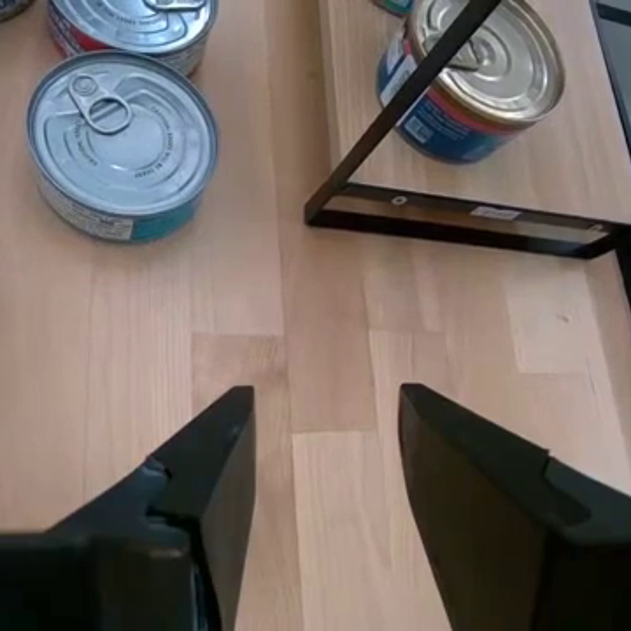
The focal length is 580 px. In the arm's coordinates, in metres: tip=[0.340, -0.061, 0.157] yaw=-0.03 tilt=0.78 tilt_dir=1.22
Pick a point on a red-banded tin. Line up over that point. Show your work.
Red-banded tin: pixel (160, 28)
Spot straight below the gripper: (189, 485)
Error right in the picture ≈ -0.032 m
Error up in the picture ≈ 0.216 m
Picture right, in the arm's axes = (cos(yaw), sin(yaw)) = (cos(-0.03), sin(-0.03)) = (1.000, -0.030)
Picture up, in the arm's axes = (-sin(yaw), cos(yaw)) = (0.030, 1.000)
Move = error right × picture right + error up × picture up = -0.032 × (1.000, -0.030) + 0.216 × (0.030, 1.000) = (-0.026, 0.217) m
Goal = tip + move = (0.340, -0.061) + (-0.026, 0.217) = (0.314, 0.156) m
Length of the move = √((-0.026)² + 0.217²) = 0.219 m
Lined up already (within 0.02 m)? 0.219 ≥ 0.02, so no
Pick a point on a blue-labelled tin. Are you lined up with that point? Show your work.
Blue-labelled tin: pixel (495, 90)
Spot straight below the gripper: (189, 485)
Error right in the picture ≈ 0.119 m
Error up in the picture ≈ 0.173 m
Picture right, in the arm's axes = (cos(yaw), sin(yaw)) = (cos(-0.03), sin(-0.03)) = (1.000, -0.030)
Picture up, in the arm's axes = (-sin(yaw), cos(yaw)) = (0.030, 1.000)
Move = error right × picture right + error up × picture up = 0.119 × (1.000, -0.030) + 0.173 × (0.030, 1.000) = (0.124, 0.169) m
Goal = tip + move = (0.340, -0.061) + (0.124, 0.169) = (0.464, 0.108) m
Length of the move = √(0.124² + 0.169²) = 0.210 m
Lined up (within 0.02 m)? 0.210 ≥ 0.02, so no
